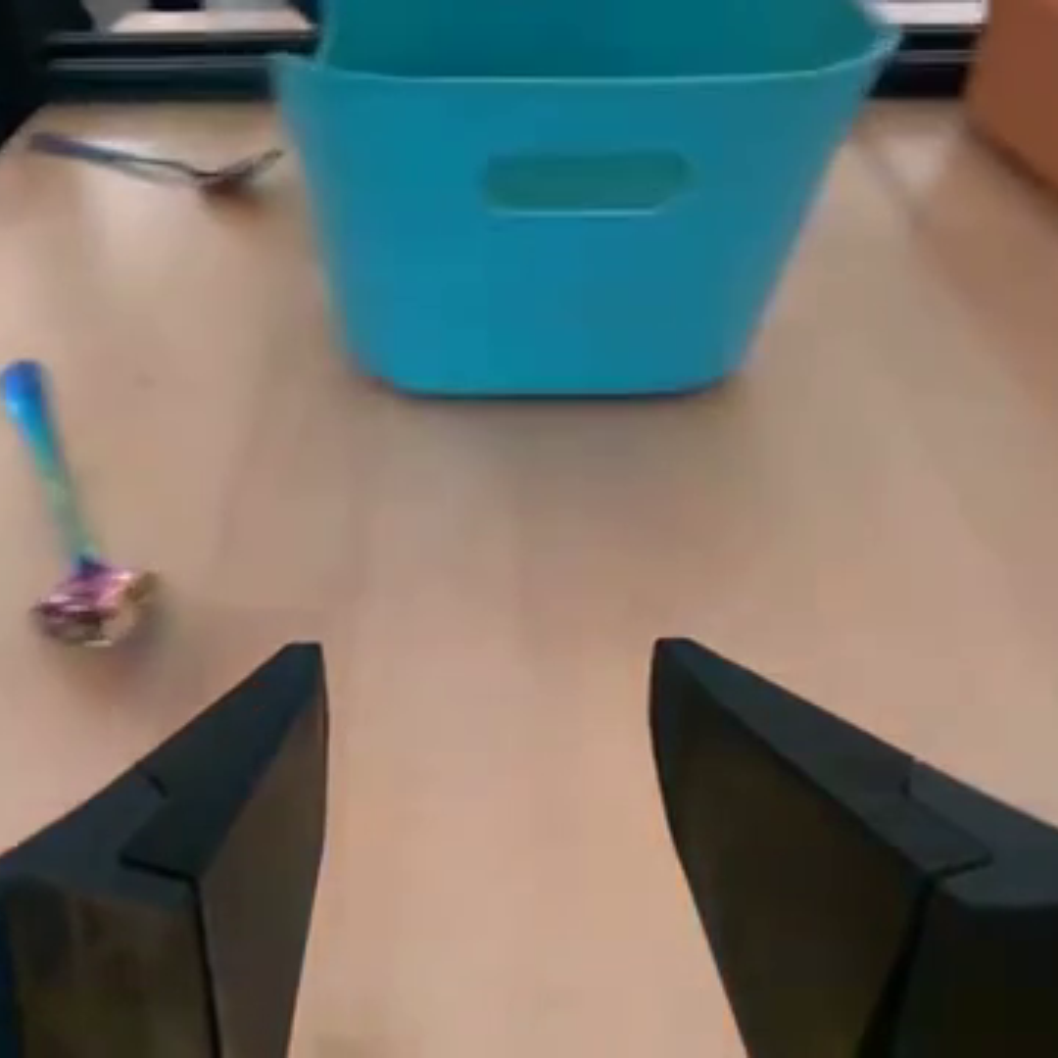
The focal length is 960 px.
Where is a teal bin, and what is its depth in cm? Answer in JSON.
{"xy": [586, 189], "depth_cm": 28.6}
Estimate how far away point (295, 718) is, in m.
0.08
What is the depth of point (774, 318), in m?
0.39
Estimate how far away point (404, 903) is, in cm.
21.4
